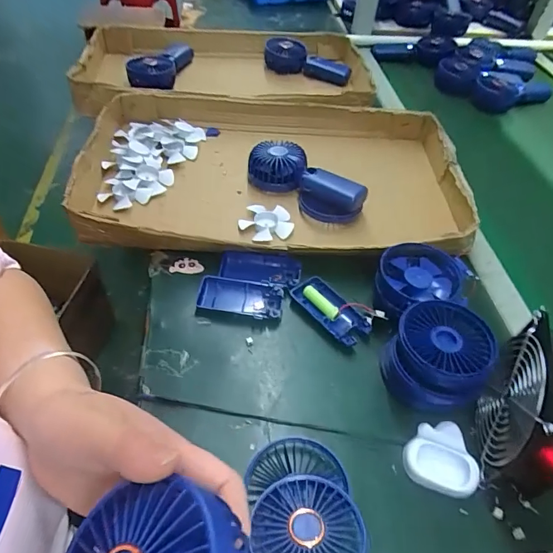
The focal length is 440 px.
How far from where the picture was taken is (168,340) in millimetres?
462

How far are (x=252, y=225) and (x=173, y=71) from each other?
1.325 feet

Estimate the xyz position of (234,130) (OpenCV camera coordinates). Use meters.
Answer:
(-0.069, -0.243, 0.727)

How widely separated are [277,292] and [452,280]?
0.193 metres

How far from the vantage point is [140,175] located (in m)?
0.609

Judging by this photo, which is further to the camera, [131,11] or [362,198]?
[131,11]

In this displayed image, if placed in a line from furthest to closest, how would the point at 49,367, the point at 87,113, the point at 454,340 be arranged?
1. the point at 87,113
2. the point at 454,340
3. the point at 49,367

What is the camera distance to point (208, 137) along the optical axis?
0.698 metres

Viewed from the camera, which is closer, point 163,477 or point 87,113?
point 163,477

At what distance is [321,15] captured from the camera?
1.095 metres

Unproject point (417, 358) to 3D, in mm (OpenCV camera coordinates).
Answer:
(127, 74, 394)

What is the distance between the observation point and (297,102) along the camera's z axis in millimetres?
721

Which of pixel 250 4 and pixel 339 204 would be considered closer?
pixel 339 204

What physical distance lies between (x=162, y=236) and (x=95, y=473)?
32.8cm

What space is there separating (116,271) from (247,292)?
1.019 m

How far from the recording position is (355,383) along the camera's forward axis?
0.442 meters

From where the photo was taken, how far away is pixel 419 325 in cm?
41.7

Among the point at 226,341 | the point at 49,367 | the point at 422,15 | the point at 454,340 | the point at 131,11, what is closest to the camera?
the point at 49,367

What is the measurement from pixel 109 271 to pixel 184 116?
824mm

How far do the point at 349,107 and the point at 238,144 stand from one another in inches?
7.70

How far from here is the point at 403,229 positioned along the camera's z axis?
0.677m

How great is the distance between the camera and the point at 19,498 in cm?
24.7

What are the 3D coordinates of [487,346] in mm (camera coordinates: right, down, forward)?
(198, 66, 410)
